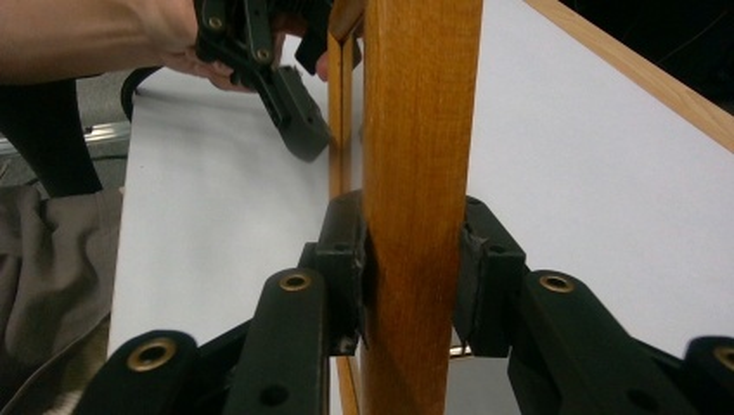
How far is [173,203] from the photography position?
27.7cm

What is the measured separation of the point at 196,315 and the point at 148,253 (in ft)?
0.203

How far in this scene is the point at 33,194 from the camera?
1.083 ft

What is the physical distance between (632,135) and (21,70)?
52.4 centimetres

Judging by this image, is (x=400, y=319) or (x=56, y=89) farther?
(x=56, y=89)

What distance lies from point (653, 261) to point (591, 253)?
41mm

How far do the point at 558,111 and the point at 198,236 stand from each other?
341 millimetres

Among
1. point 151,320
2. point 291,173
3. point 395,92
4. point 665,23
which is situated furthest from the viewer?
point 665,23

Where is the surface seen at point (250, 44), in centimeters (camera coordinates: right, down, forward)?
(-5.2, -7.3, 16.8)

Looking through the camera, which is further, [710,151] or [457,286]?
[710,151]

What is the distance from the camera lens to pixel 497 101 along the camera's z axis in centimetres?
37.3

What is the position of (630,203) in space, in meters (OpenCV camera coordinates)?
(0.205, -0.003, 0.290)

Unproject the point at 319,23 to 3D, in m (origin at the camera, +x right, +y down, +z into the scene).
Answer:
(-0.026, -0.104, 0.212)

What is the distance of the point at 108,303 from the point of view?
28.1cm

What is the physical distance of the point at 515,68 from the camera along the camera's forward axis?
16.40 inches

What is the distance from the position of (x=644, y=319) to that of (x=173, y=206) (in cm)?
32.3

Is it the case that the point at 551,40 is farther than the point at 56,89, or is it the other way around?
the point at 551,40

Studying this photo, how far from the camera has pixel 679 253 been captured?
0.855 ft

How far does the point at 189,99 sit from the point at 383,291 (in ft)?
1.148

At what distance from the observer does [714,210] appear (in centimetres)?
28.8

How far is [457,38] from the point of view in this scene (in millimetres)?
68

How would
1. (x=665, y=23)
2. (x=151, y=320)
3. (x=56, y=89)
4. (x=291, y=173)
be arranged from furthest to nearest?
(x=665, y=23), (x=56, y=89), (x=291, y=173), (x=151, y=320)

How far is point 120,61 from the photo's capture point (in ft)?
0.941
